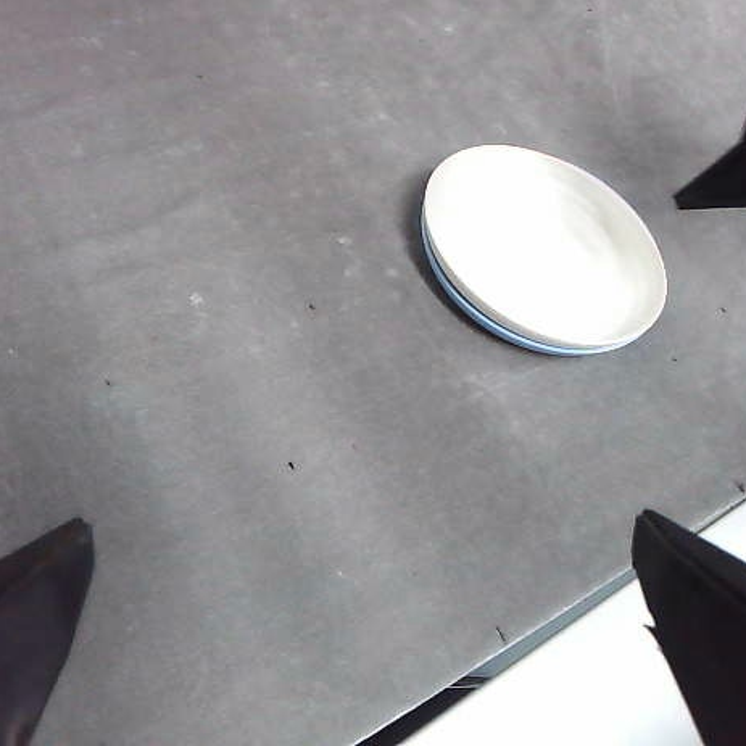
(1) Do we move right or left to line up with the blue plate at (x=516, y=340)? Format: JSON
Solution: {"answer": "right"}
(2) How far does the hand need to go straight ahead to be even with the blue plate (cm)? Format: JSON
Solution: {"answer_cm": 39.0}
